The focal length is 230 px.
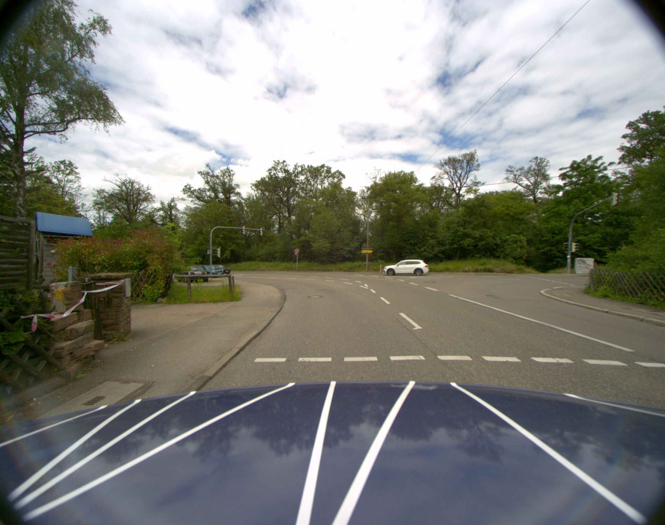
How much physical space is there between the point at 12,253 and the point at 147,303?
19.2 feet

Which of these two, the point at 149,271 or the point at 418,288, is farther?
the point at 418,288

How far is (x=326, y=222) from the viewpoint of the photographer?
35.1 meters

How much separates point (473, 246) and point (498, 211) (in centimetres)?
547

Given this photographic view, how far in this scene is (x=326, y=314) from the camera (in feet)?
24.9

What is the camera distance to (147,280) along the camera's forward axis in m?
7.62

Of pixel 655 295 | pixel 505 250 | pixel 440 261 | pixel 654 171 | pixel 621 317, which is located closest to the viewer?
pixel 621 317

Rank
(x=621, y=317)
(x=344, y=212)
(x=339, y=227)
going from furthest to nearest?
(x=344, y=212)
(x=339, y=227)
(x=621, y=317)

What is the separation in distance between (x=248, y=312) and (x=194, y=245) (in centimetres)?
4353

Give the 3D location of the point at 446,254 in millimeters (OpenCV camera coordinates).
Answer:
(15388, -1447, 32013)

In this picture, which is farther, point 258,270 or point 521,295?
point 258,270

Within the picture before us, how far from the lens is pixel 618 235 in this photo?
2410cm

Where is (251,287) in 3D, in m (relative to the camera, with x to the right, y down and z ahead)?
(-5.38, 1.46, 15.17)

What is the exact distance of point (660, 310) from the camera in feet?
23.7

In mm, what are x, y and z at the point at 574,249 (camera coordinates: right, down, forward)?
(23004, -1493, 22283)

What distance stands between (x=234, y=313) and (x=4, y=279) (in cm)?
518

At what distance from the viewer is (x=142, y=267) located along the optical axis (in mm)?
8058

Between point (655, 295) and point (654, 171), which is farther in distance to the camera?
point (654, 171)

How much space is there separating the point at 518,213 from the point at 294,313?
32.3 metres

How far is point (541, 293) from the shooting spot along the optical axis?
40.8 ft

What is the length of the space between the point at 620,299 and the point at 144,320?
1593cm

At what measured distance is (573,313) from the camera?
7.57 meters

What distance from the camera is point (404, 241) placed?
3250 cm
